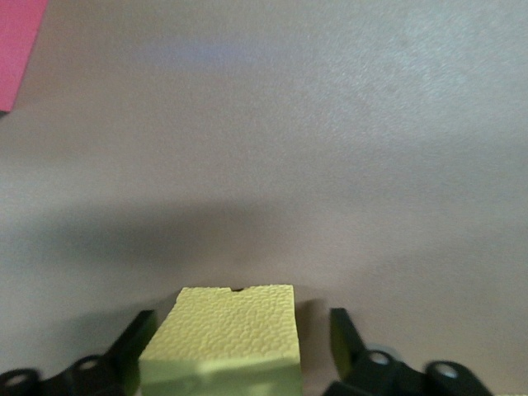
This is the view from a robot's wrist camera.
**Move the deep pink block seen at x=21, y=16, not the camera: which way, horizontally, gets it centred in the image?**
right

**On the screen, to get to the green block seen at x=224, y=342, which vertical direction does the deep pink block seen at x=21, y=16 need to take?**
down

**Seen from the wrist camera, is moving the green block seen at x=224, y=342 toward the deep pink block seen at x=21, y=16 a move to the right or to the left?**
left

